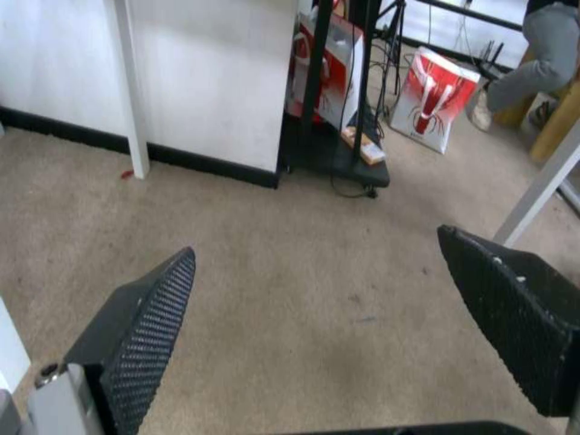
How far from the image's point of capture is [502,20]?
244.7 cm

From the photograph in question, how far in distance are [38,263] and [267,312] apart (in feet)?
1.784

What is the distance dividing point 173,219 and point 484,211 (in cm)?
121.1

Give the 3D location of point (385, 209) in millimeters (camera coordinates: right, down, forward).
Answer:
(346, -40, 1081)

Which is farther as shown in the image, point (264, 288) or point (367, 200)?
point (367, 200)

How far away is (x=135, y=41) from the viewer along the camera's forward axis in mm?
791

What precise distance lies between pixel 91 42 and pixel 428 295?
110.6cm

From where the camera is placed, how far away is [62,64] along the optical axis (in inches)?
32.85

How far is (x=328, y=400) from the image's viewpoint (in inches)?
24.47

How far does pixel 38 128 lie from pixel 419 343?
125.4 centimetres

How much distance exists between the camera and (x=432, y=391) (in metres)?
0.684

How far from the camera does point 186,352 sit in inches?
24.41

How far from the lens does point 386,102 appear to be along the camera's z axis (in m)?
1.696

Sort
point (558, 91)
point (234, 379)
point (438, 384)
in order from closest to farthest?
point (234, 379)
point (438, 384)
point (558, 91)

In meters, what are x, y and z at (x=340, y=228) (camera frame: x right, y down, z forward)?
(0.160, 0.011, 0.962)

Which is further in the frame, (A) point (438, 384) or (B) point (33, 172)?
(B) point (33, 172)

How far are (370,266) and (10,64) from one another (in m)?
1.148

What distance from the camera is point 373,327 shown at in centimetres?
75.7

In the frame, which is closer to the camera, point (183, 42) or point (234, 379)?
point (234, 379)

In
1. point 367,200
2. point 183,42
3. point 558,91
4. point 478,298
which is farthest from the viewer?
point 558,91

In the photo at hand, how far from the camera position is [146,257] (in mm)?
747

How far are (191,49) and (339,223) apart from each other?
59.1 cm

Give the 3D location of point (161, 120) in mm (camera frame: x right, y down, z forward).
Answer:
(-407, -243, 909)
